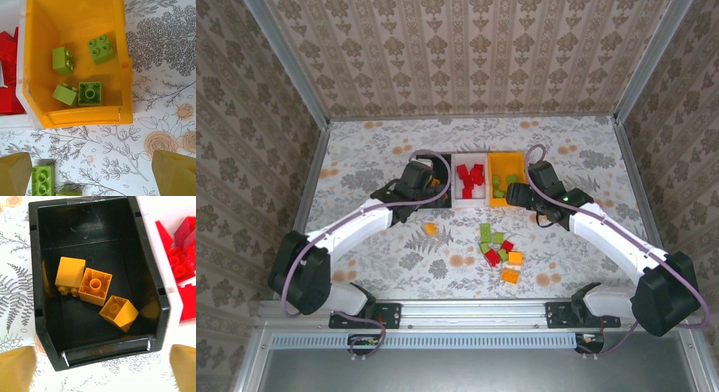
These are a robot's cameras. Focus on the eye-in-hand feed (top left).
Prompt: Estimate the real-world distance between the two-stud green brick at (x=43, y=180) and the orange rectangular bin at (x=37, y=61). Give it in mm.
Response: 169 mm.

Prompt: What distance is the two-stud green brick at (x=43, y=180) from the camera at? Give it in mm.
Response: 228 mm.

Prompt: Tell me how far into the scene the spot at (x=73, y=32) sits, measured from the camera. Give it in mm.
Response: 265 mm.

Prompt: Using depth, how far is the spot at (x=40, y=128) from the spot at (x=63, y=187)? Give it in mm.
Response: 93 mm.

Prompt: depth of the orange rectangular bin at (x=37, y=61)
Give it in mm.
Response: 199 mm.

Prompt: Estimate the true distance between the spot at (x=62, y=55) and the spot at (x=158, y=151). Give it in mm.
Response: 185 mm.

Prompt: Estimate depth: the spot at (x=158, y=151). Give it in mm.
Response: 89 mm.

Prompt: I'd like the distance from the camera to the spot at (x=63, y=187). Give it in mm.
Response: 227 mm.

